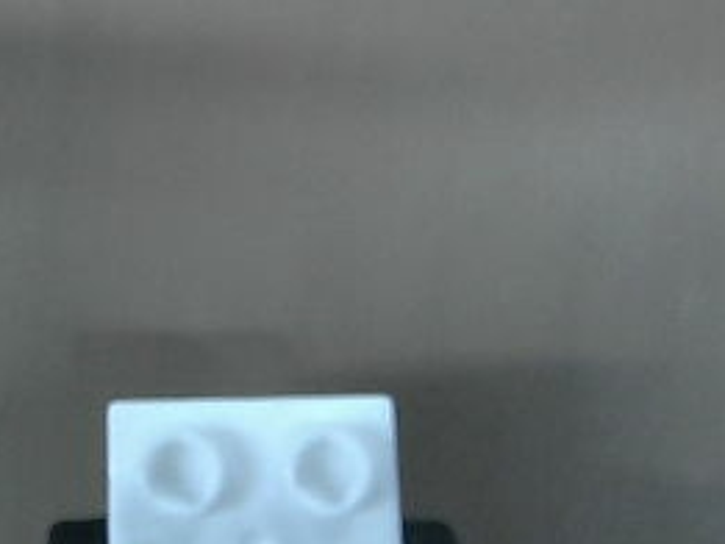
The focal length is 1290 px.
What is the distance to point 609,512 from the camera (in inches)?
7.63

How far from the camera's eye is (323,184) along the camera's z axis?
0.192m

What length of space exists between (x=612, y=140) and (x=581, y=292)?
23 millimetres

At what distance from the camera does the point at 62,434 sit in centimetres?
18.5

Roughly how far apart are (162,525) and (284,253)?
2.07 inches

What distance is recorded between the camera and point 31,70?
7.41 inches

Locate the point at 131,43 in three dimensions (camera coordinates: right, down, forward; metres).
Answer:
(-0.035, -0.034, 0.190)

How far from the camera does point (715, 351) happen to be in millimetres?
197

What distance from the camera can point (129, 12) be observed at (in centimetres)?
19.1

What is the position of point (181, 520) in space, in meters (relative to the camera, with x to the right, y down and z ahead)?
(-0.021, 0.028, 0.150)

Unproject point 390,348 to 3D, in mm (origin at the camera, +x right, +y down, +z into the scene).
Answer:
(4, 11, 191)

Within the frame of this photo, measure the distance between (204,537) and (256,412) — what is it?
0.050 feet

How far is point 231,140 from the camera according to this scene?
191 millimetres

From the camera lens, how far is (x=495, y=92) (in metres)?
0.196

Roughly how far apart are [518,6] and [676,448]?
68 millimetres

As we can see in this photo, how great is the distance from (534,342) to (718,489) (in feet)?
0.105

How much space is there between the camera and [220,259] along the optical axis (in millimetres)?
189

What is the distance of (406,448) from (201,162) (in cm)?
5.1
